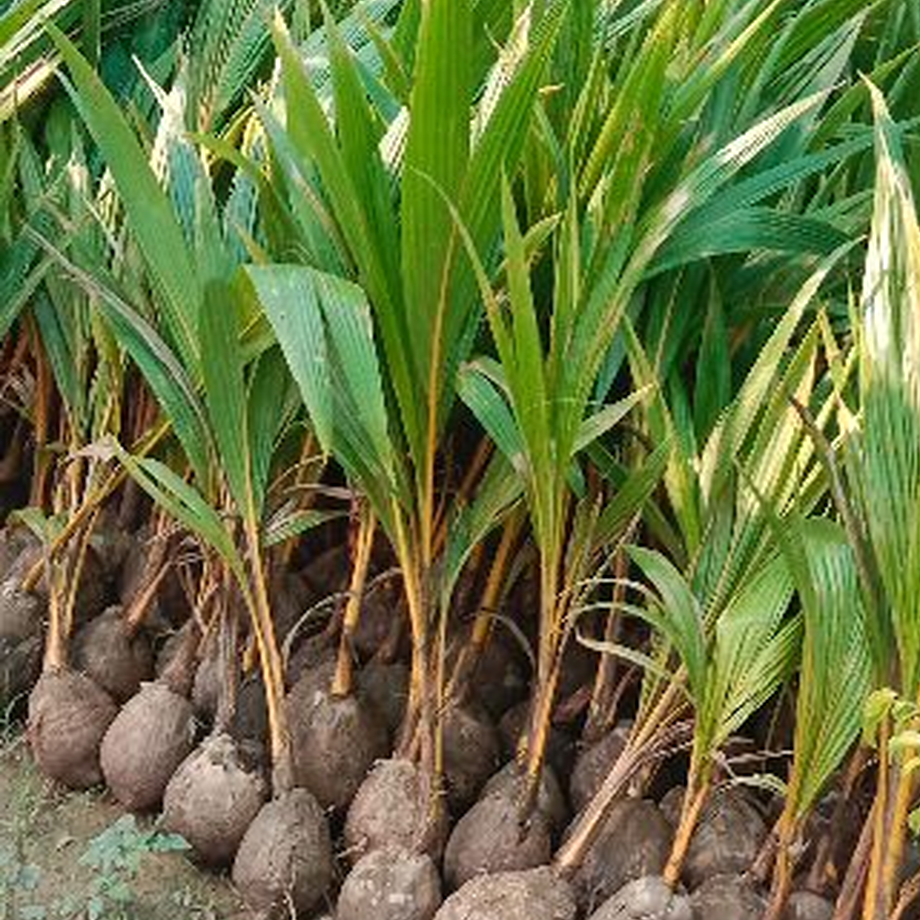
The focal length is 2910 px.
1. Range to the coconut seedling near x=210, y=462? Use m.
3.84 m
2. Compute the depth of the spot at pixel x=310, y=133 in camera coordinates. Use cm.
354 cm
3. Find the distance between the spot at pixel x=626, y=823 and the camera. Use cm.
373 cm
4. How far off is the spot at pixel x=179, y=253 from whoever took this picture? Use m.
3.74 m
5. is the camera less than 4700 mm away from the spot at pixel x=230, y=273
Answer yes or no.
Yes
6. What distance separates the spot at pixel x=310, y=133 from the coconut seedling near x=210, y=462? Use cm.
53 cm
